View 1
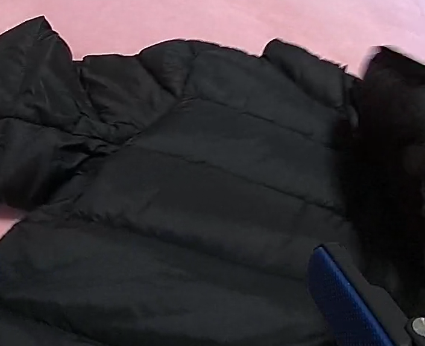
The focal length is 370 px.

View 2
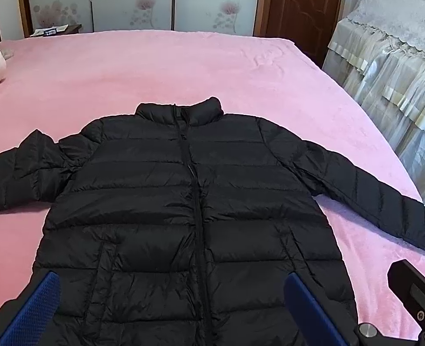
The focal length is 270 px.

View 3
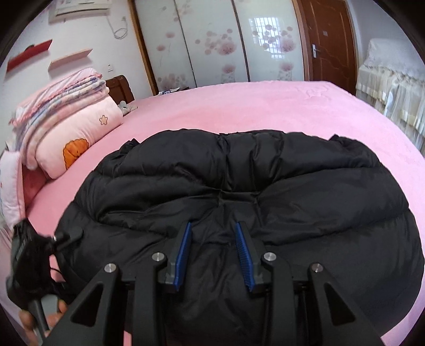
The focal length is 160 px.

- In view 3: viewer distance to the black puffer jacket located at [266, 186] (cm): 15.5
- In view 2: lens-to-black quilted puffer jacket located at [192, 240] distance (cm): 37.7
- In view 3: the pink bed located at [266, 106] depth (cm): 53.7
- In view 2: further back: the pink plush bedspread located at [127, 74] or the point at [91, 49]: point at [91, 49]
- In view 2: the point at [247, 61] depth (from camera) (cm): 108.8
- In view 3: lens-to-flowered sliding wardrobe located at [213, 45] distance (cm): 140.2
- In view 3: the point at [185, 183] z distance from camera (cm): 15.9
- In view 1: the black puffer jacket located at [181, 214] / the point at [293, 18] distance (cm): 46.3
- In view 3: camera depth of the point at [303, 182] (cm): 13.6
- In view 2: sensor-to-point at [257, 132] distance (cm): 60.1
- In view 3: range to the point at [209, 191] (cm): 16.2
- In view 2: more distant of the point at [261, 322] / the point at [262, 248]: point at [262, 248]
